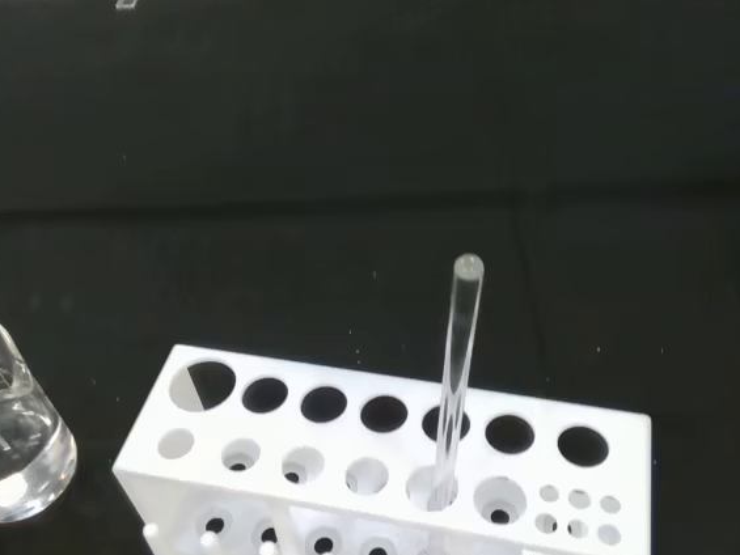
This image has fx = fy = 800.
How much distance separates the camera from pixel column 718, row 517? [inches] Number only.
16.0
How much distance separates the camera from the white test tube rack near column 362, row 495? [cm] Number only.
33.3
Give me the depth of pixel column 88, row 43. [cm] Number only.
75.6
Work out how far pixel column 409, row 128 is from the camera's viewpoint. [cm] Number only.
64.3
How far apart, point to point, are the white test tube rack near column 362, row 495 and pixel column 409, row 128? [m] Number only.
0.377
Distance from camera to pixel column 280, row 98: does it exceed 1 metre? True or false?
False
